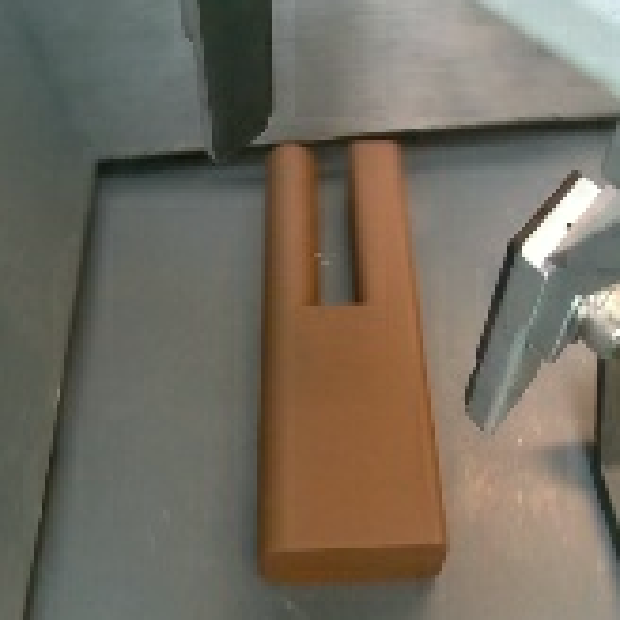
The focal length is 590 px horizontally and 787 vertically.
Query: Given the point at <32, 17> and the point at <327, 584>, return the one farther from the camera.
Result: Between the point at <32, 17> and the point at <327, 584>, the more distant from the lens is the point at <32, 17>.
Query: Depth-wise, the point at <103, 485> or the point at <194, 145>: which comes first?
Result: Comparing the point at <103, 485> and the point at <194, 145>, the smaller distance from the camera belongs to the point at <103, 485>.
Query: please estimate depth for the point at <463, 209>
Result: Along the camera's viewing axis, the point at <463, 209> is 291 mm out.
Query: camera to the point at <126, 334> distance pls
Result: The camera is separated from the point at <126, 334> by 256 mm.
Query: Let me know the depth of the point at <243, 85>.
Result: The estimated depth of the point at <243, 85> from the camera is 164 mm.
